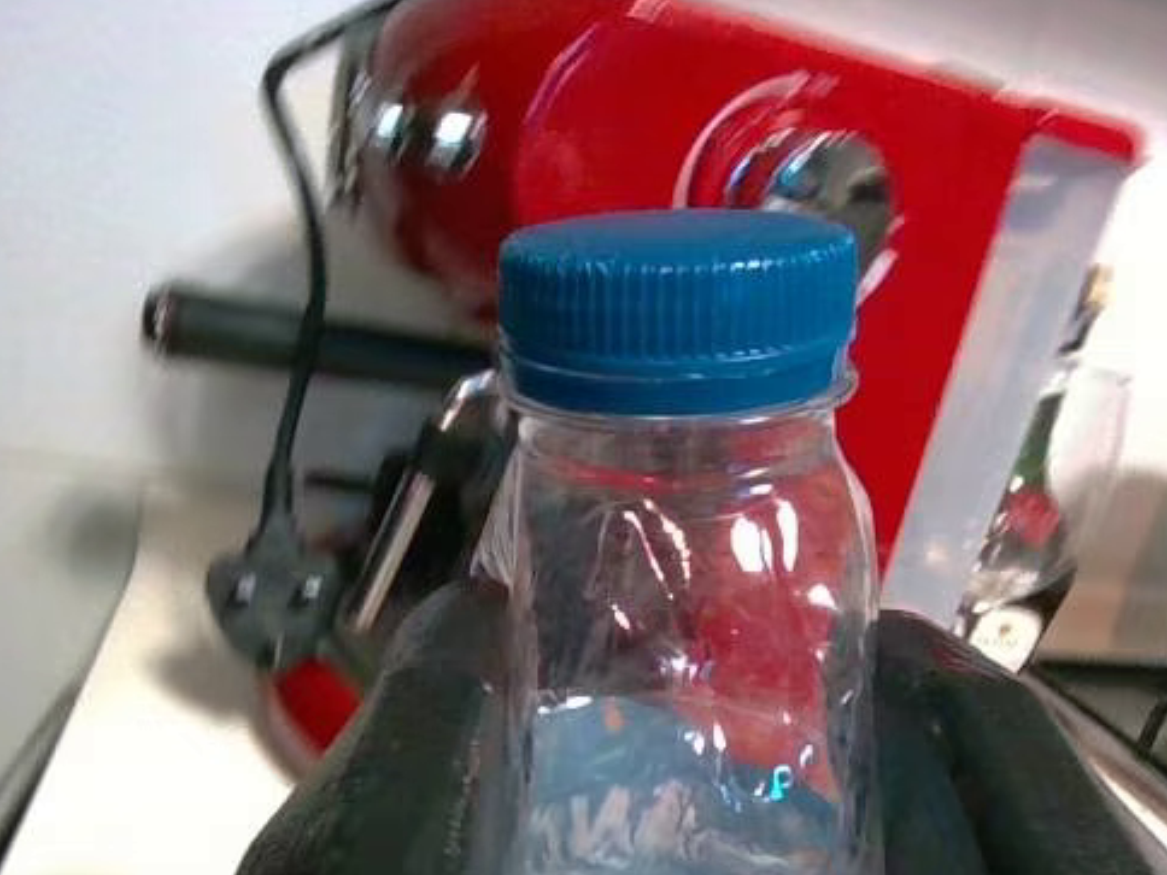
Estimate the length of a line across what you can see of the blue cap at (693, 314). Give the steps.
Physical span: about 2.9 cm
Edges: (500, 314), (854, 314)
Span in pixels = 854 - 500 = 354 px
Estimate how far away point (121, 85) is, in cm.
39.2
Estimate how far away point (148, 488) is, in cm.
46.2
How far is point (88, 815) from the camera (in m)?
0.308
